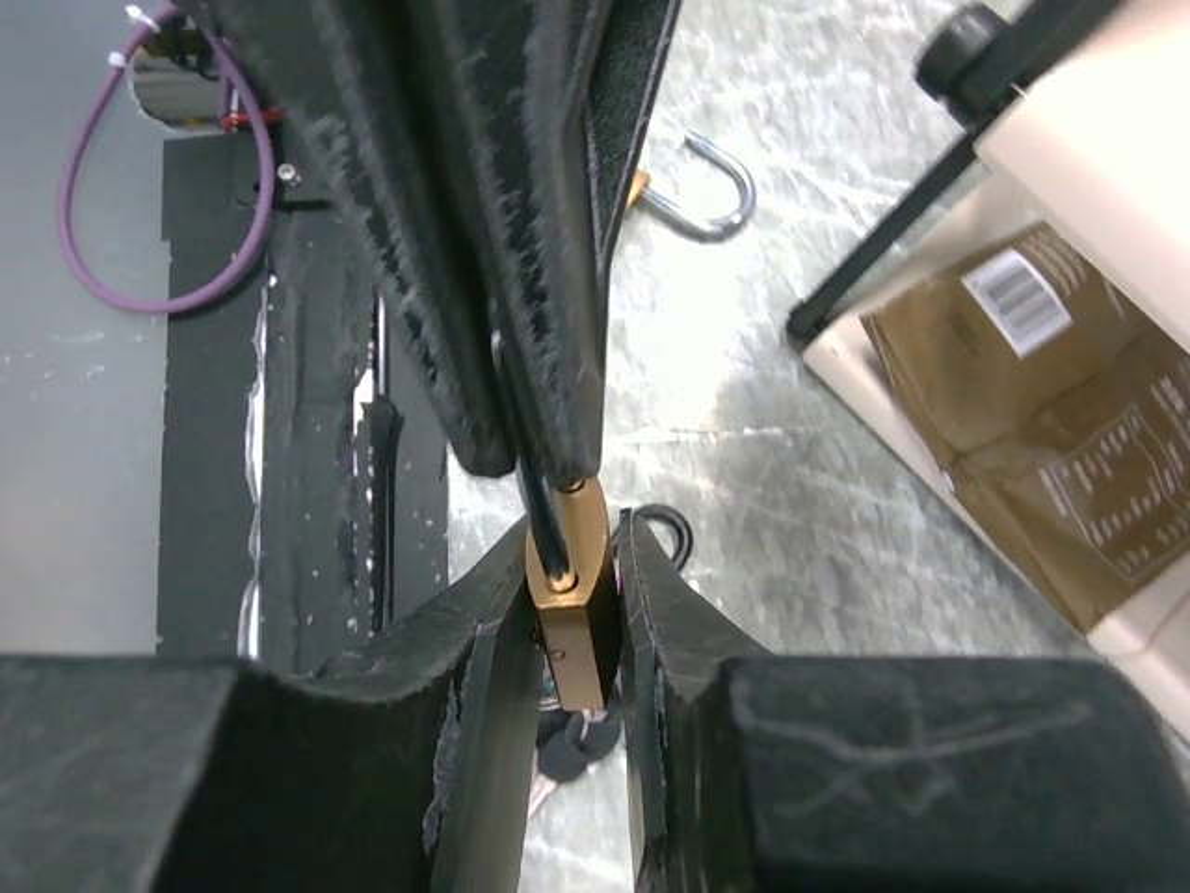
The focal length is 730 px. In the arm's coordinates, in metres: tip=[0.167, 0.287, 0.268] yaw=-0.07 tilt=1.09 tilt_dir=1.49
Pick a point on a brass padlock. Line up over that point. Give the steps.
Brass padlock: pixel (577, 605)
Spot straight below the gripper: (582, 533)
Gap right in the picture ≈ 0.000 m
Gap up in the picture ≈ -0.014 m
Picture right, in the arm's axes = (cos(yaw), sin(yaw)) = (cos(-0.07), sin(-0.07)) = (0.998, -0.070)
Picture up, in the arm's axes = (-sin(yaw), cos(yaw)) = (0.070, 0.998)
Move = gap right · picture right + gap up · picture up = 0.000 · (0.998, -0.070) + (-0.014) · (0.070, 0.998) = (-0.001, -0.014) m
Target = tip + move = (0.167, 0.287) + (-0.001, -0.014) = (0.166, 0.273) m
Distance to move = √((-0.001)² + (-0.014)²) = 0.014 m
Already lined up (within 0.02 m)? 0.014 < 0.02, so yes
